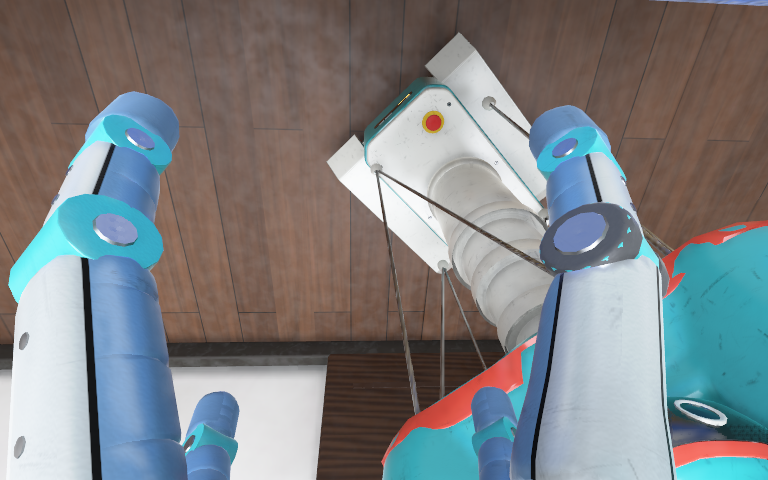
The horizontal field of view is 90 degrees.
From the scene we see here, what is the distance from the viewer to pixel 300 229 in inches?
47.20

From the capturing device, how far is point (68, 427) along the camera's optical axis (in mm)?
40

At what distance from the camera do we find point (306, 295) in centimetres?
132.1

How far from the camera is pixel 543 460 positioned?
0.04 meters

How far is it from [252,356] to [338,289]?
38.3 cm

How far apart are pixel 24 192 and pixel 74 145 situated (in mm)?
227

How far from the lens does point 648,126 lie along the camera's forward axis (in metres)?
1.10

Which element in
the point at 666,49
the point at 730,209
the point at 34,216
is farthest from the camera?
the point at 730,209

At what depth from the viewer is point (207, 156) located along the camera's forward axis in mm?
1075

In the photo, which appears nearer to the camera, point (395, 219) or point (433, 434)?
point (433, 434)

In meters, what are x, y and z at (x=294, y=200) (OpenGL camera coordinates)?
(-0.266, 0.118, -1.152)

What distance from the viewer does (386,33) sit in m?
0.95

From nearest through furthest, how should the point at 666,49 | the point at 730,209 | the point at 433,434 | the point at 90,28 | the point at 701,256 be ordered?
the point at 701,256 → the point at 433,434 → the point at 90,28 → the point at 666,49 → the point at 730,209

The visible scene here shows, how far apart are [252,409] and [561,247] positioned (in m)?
1.36

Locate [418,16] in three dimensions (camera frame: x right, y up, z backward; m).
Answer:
(0.084, 0.543, -0.940)

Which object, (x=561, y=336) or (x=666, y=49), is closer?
(x=561, y=336)

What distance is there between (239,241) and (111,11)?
645 millimetres

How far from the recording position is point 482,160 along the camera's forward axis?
862 millimetres

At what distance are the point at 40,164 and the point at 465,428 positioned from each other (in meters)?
1.29

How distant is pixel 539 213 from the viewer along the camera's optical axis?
0.94 meters

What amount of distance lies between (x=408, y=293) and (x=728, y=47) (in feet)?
3.67

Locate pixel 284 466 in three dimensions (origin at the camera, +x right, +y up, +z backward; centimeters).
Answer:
(-27.7, -63.2, -107.9)

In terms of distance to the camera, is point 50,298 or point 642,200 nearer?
point 50,298
